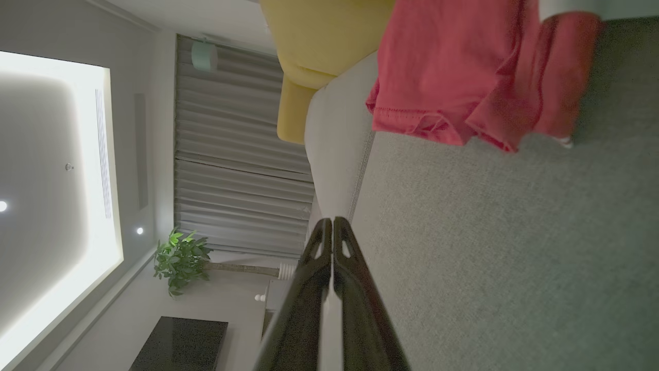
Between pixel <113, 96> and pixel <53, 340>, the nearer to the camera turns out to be pixel <53, 340>.
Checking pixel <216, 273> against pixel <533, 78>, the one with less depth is pixel <533, 78>.
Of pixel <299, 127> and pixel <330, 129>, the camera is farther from pixel <299, 127>.
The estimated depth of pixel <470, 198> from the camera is 0.5 feet.
